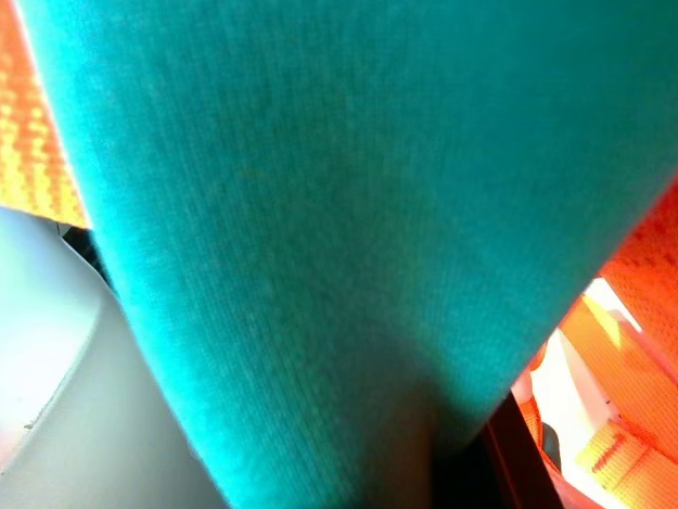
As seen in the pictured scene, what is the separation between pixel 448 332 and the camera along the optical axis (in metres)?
0.061

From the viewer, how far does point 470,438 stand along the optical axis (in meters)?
0.065

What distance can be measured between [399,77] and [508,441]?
0.054m

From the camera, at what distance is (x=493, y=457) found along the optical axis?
62 millimetres

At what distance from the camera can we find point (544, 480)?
2.39 inches

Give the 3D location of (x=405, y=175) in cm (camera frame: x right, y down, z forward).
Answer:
(0.8, -1.0, 5.4)

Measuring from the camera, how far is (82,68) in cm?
4.0

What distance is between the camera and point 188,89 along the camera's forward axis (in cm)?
4.4

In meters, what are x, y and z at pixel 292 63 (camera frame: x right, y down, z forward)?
(-0.005, -0.021, 0.047)

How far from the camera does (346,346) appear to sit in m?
0.055

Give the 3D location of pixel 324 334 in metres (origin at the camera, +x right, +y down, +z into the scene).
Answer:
(-0.002, 0.010, 0.054)

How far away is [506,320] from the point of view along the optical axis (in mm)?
60

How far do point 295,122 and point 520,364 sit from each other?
0.152ft

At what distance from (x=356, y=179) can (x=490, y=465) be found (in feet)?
0.147

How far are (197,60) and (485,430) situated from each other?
0.063 metres

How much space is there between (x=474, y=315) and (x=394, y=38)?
1.48 inches

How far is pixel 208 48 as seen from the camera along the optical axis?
0.144 feet
